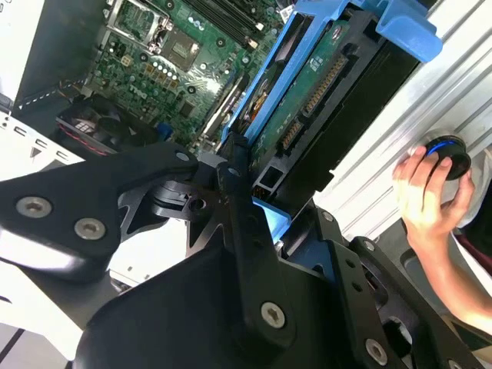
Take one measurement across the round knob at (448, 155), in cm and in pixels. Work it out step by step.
Actual size: about 6.5 cm
Endpoints: (438, 136), (460, 177)
Size in pixels = sqrt((460 - 438)^2 + (177 - 136)^2) = 47 px
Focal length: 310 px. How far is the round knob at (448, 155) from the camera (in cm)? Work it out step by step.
Depth = focal length * actual size / size in pixels = 310 * 6.5 / 47 = 42.9 cm
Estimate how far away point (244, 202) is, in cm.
9.6
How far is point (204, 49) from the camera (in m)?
0.396
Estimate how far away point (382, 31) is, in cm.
9.1
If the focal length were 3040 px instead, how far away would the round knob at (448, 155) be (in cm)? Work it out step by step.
Depth = focal length * actual size / size in pixels = 3040 * 6.5 / 47 = 420.4 cm
